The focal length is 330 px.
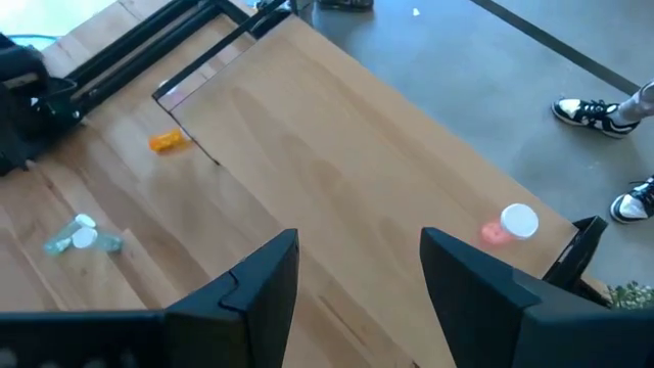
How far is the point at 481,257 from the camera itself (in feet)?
0.27

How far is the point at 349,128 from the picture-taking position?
0.36 metres

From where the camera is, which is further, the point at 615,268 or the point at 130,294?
the point at 615,268

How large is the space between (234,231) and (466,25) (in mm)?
1659

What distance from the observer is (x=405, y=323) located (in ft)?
0.96

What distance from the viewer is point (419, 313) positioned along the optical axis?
294 mm

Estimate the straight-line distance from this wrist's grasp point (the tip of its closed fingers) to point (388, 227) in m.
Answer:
0.22

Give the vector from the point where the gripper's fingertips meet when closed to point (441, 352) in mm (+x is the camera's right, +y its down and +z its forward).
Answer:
(83, 127, 175)

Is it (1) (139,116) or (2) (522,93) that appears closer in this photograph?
(1) (139,116)

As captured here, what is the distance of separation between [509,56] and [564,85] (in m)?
0.28

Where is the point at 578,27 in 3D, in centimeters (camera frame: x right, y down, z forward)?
(120.2, -77.0, 160.5)

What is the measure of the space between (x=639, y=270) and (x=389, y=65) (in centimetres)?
129.8

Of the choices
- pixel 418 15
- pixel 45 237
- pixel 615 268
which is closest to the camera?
pixel 45 237

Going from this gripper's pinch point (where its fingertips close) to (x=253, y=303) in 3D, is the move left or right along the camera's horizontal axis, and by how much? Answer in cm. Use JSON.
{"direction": "left", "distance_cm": 2.5}

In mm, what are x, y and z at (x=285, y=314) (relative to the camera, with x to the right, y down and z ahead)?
(-12, 33, 85)

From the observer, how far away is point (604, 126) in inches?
53.80

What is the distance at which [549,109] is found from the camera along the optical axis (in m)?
1.47

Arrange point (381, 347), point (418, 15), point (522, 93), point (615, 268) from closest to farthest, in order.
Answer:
point (381, 347)
point (615, 268)
point (522, 93)
point (418, 15)

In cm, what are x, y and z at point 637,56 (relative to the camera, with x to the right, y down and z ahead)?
(142.3, -59.8, 153.9)

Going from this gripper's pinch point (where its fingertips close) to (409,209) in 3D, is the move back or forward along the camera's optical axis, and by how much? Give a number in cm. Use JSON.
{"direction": "forward", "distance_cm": 21.7}

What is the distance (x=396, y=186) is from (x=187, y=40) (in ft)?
1.62

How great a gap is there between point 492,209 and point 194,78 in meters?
0.35

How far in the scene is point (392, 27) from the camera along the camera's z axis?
1.65 meters

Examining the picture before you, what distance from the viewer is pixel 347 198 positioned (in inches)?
13.07

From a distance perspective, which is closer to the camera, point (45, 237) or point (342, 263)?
point (342, 263)

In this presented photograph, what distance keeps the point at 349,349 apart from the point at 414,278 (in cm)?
17.7

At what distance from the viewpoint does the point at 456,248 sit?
88 millimetres
